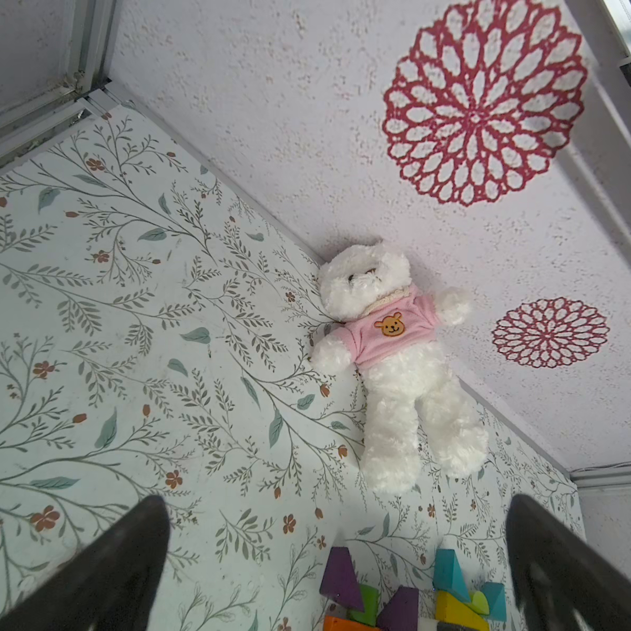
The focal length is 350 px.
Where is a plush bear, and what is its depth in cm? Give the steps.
Location: (372, 296)
Edges: (379, 243), (410, 487)
Apparent size = √((410 - 379)² + (487 - 243)²) = 246 px
Real size ≈ 29.2 cm
Distance = focal length · real size / apparent size = 350 · 29.2 / 246 = 41.5 cm
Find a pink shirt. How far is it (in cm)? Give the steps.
Location: (400, 325)
Edges: (351, 353), (434, 306)
Apparent size = √((434 - 351)² + (353 - 306)²) = 95 px
Real size ≈ 12.5 cm
Distance = focal length · real size / apparent size = 350 · 12.5 / 95 = 46.1 cm
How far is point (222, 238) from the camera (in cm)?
44.5
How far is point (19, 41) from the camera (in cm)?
35.1
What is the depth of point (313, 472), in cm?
40.0
